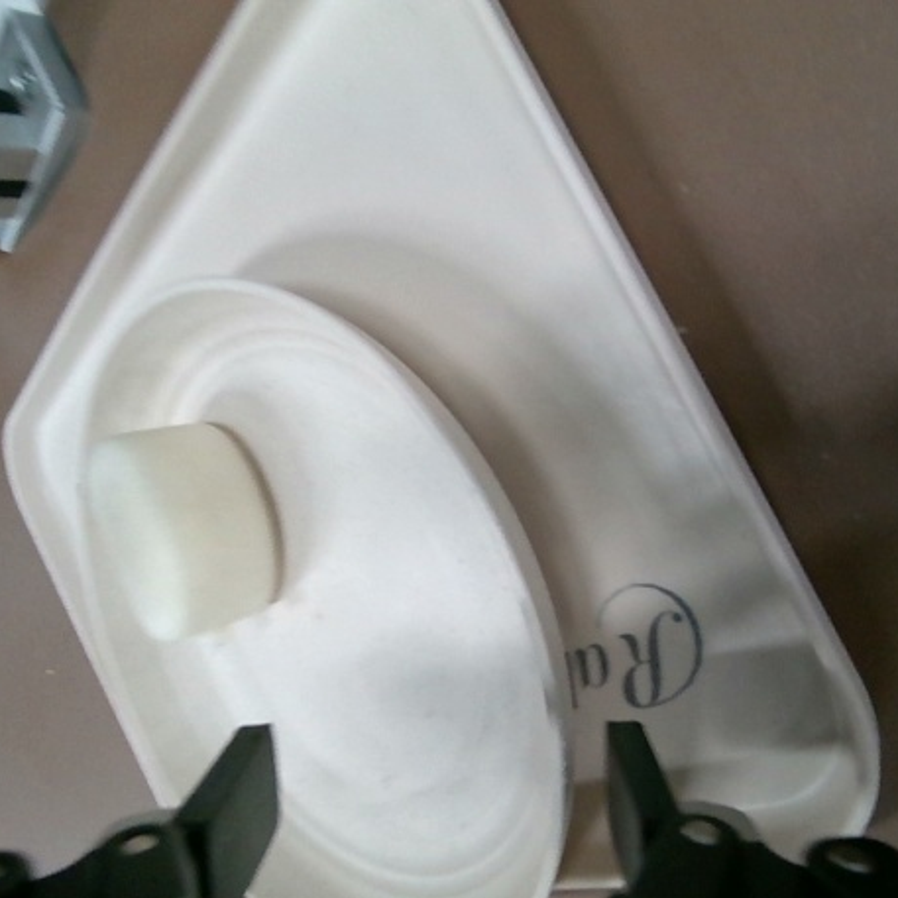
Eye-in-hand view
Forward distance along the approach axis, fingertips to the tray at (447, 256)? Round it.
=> About 1 in
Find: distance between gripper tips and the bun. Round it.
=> About 4 in
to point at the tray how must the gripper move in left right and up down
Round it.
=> Right by 0 in, up by 4 in
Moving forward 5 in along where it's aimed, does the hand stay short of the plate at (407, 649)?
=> No
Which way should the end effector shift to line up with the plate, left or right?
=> Left
